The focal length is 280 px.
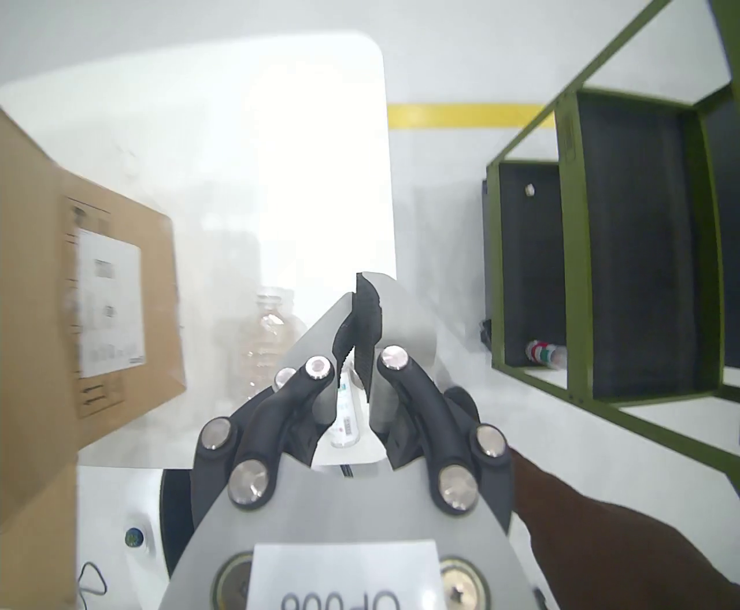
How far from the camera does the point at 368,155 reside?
368mm

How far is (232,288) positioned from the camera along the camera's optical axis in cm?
36.4

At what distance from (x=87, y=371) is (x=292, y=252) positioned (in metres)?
0.23

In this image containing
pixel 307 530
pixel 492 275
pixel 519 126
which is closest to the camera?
pixel 307 530

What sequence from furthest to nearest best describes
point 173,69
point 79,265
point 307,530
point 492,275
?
point 492,275 > point 173,69 > point 79,265 > point 307,530

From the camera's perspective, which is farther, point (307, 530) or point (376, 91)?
point (376, 91)

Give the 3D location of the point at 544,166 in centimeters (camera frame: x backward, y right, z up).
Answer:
(-82.8, 58.6, 40.8)

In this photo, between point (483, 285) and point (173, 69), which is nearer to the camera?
point (173, 69)

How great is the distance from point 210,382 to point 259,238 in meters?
0.20

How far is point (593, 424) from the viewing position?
0.96m

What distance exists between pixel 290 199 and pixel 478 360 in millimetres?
873

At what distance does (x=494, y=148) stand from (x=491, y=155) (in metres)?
0.03

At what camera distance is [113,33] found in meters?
0.97

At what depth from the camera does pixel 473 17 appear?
1.01 m

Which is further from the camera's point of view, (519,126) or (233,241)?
(519,126)

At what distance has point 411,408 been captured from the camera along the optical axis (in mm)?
75

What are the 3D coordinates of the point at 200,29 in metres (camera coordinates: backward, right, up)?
(-0.979, -0.604, 1.026)

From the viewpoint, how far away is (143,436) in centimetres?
35.9

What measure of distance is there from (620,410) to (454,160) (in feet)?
2.95

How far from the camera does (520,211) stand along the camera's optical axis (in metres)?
0.86

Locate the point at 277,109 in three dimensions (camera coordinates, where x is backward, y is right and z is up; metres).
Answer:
(-0.368, -0.110, 0.254)

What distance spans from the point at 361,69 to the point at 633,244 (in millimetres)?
654

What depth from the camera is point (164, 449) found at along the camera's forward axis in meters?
0.36
